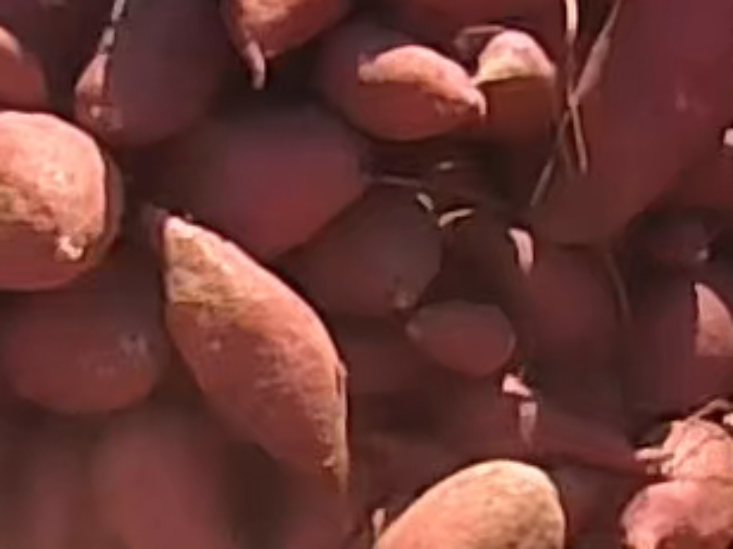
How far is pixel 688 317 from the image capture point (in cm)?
80.1

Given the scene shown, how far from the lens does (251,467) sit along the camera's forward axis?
0.75 m

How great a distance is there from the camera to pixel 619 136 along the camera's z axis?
30.16 inches

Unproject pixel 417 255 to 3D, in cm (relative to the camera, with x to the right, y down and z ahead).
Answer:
(2.7, -1.0, 77.3)

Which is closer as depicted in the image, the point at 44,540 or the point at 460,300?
the point at 44,540

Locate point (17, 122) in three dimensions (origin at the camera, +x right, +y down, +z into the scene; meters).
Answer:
(-0.160, -0.071, 0.688)

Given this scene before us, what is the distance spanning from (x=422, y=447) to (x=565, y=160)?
172 millimetres

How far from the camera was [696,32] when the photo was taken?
743mm

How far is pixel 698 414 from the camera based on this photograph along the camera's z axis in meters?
0.78

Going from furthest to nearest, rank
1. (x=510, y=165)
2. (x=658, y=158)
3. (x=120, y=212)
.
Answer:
(x=510, y=165)
(x=658, y=158)
(x=120, y=212)

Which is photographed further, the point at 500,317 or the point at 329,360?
the point at 500,317

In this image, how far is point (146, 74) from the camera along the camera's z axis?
740 mm

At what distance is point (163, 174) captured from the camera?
0.74m

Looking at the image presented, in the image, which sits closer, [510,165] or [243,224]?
[243,224]

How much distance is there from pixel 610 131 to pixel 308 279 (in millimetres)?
177

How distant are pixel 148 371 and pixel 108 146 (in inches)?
4.36

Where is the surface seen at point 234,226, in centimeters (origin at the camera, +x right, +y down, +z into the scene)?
(-6.6, -2.4, 74.6)

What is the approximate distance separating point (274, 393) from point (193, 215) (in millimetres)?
101

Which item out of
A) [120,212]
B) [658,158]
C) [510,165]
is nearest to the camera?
[120,212]

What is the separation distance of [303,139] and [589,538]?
0.25 metres

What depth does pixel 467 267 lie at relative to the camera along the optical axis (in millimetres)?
827

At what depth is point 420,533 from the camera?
0.65 metres

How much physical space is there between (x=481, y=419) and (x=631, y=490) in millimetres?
86
